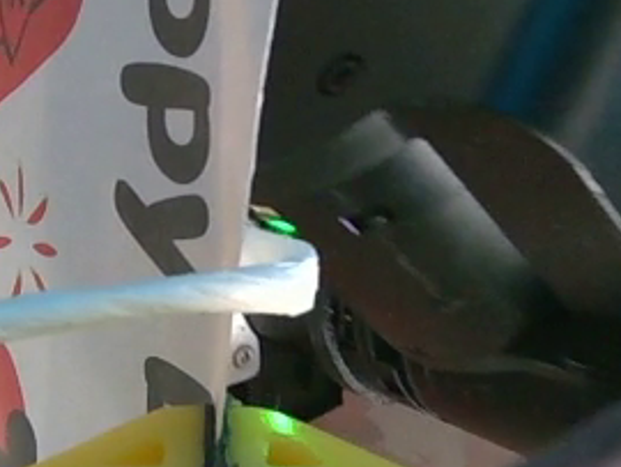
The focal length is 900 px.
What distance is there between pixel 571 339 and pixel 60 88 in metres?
0.08

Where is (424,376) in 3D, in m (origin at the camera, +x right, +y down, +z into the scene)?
(0.020, 0.026, 0.173)

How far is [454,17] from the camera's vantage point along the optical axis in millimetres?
97

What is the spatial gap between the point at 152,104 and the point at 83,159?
0.02 metres

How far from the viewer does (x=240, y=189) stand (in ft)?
0.32

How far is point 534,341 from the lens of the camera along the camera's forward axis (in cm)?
13.4

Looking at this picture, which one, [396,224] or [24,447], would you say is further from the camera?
[24,447]

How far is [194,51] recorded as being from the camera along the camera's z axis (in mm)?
100

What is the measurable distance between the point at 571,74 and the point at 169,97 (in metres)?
0.04

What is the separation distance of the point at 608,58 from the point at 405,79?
0.02m

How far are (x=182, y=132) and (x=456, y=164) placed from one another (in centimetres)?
3.1

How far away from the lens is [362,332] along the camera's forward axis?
0.19m

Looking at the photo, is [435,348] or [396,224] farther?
[435,348]

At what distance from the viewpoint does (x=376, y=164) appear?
103 mm

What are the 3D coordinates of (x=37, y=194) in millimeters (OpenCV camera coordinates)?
(-41, -6, 133)

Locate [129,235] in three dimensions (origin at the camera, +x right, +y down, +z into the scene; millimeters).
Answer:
(-23, 0, 114)

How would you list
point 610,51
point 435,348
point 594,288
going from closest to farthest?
point 610,51, point 594,288, point 435,348

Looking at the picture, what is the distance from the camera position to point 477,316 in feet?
0.41

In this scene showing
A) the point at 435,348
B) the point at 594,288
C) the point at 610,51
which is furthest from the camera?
the point at 435,348

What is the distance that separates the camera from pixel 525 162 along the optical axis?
0.09 metres

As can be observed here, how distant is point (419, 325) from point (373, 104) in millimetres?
42

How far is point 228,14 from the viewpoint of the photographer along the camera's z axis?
95 mm
